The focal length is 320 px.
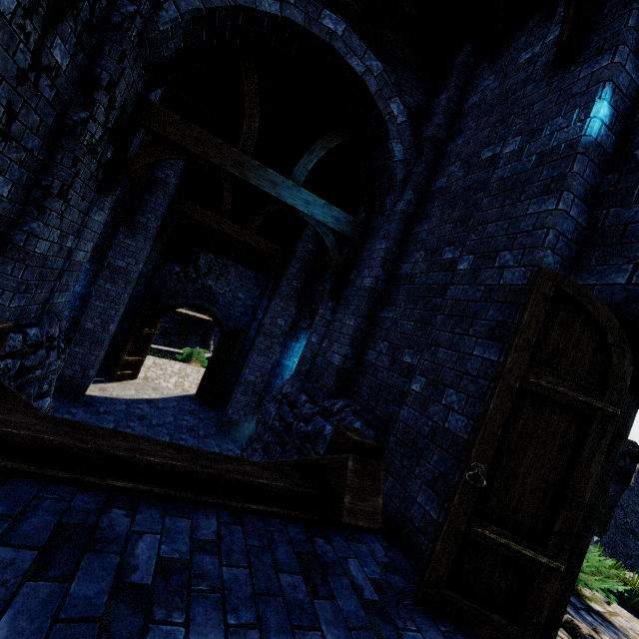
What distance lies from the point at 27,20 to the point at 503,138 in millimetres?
5332

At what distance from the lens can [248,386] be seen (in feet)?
37.4

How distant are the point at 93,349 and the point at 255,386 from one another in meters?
5.11

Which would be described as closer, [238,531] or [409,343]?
[238,531]

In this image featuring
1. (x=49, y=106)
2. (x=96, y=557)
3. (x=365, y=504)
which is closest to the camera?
(x=96, y=557)

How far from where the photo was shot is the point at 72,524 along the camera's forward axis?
5.99ft

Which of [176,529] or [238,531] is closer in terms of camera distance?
[176,529]

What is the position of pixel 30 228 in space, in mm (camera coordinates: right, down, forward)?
(-3525, -1114, 3896)

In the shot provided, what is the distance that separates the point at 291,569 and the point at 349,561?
567 millimetres

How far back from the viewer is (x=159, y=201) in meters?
9.89

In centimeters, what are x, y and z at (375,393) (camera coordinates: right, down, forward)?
(83, 110, 471)

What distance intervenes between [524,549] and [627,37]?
14.8 feet

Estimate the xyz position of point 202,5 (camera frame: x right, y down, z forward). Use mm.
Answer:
(-1629, -4361, 4438)

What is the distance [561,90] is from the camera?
11.0 ft

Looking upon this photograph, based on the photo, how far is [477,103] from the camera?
524 centimetres

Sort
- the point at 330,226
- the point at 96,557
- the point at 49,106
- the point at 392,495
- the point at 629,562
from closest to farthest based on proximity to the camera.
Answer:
the point at 96,557 → the point at 392,495 → the point at 49,106 → the point at 330,226 → the point at 629,562

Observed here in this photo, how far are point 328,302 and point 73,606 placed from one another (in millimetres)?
5901

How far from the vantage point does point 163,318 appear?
32.6 m

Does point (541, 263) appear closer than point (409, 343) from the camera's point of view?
Yes

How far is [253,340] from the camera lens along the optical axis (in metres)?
13.9

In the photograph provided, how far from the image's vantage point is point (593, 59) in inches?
124

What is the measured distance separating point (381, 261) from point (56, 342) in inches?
219

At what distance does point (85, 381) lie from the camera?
9.68 metres
